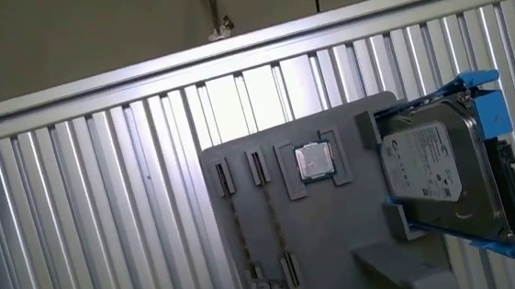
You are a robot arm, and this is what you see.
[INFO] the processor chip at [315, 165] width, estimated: 3.4 cm
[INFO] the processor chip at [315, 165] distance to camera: 35.3 cm
